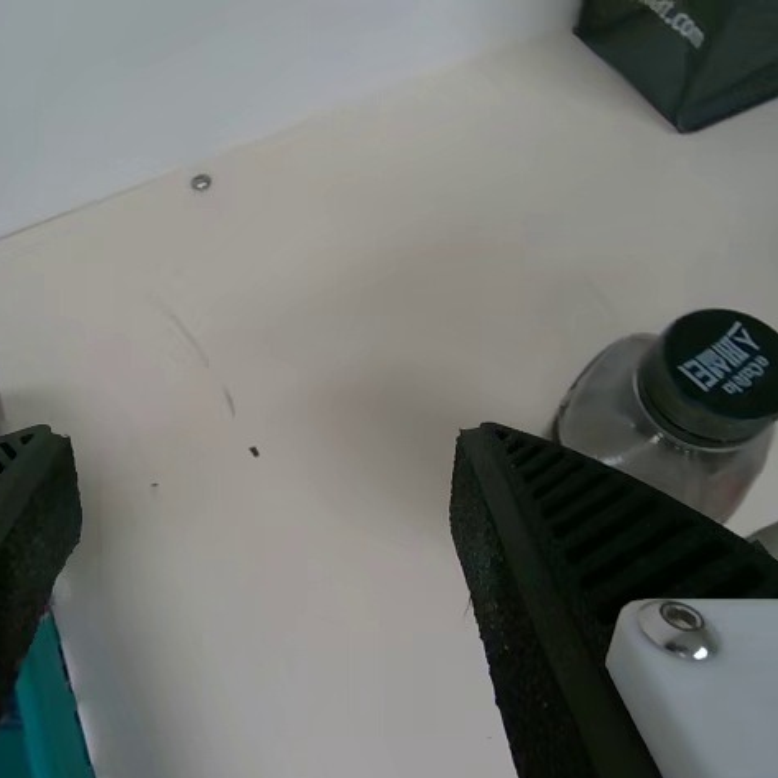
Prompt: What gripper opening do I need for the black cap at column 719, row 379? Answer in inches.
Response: around 1.7 inches

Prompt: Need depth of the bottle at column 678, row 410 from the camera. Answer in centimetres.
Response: around 18.6 centimetres

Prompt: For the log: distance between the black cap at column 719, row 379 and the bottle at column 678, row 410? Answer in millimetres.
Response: around 14 millimetres

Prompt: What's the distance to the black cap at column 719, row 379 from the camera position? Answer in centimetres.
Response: around 18.3 centimetres

